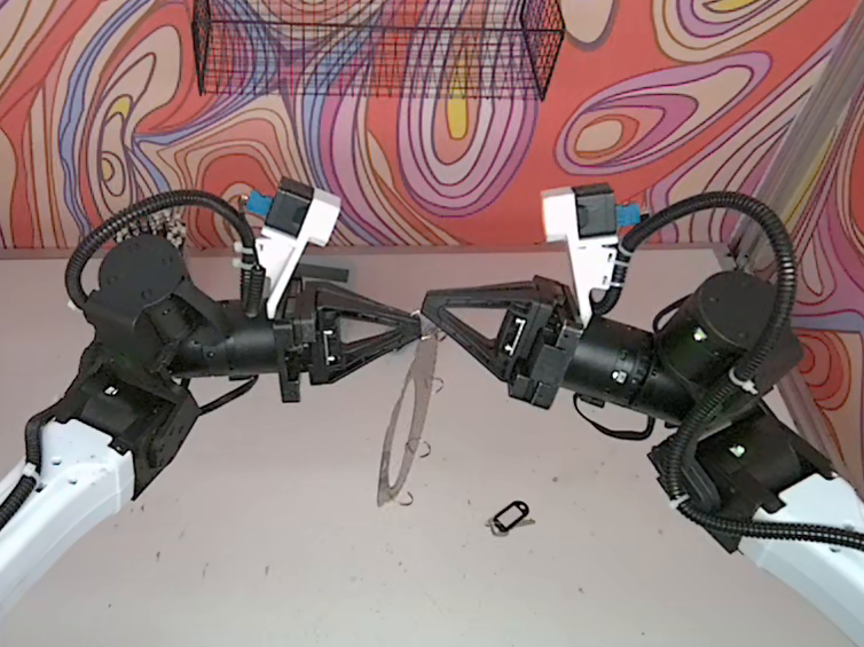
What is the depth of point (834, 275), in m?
1.09
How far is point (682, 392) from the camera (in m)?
0.57
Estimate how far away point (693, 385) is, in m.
0.54
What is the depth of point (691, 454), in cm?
54.2
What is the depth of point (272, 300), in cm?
58.9
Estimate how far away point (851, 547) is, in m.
0.49
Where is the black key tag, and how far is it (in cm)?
(507, 519), 96.3 cm
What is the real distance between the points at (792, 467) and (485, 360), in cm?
20.4
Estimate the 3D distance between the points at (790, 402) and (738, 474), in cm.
67.2
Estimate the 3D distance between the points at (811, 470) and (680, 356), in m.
0.11
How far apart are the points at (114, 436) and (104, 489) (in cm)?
3.5
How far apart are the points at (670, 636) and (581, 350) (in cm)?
47.7
